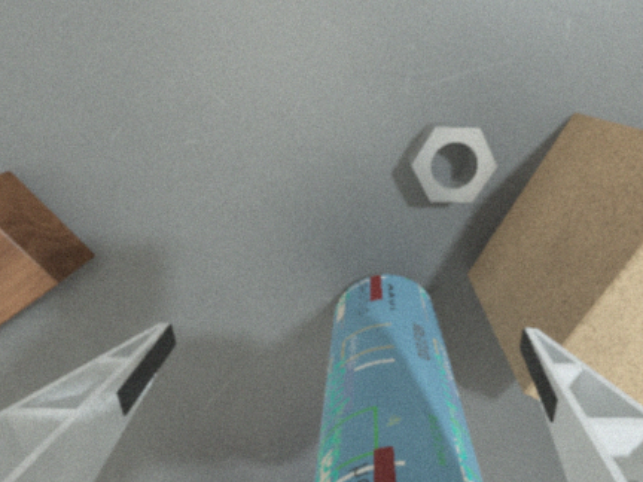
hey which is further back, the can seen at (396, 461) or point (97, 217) Point (97, 217), I'd say.
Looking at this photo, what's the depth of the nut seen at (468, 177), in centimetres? Maybe 19.4 cm.
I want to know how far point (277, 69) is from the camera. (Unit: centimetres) That's 19.7 cm.
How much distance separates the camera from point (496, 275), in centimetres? It's about 19.3 cm away.
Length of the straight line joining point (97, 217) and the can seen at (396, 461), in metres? I'd say 0.182 m.
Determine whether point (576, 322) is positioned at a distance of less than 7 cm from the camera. no
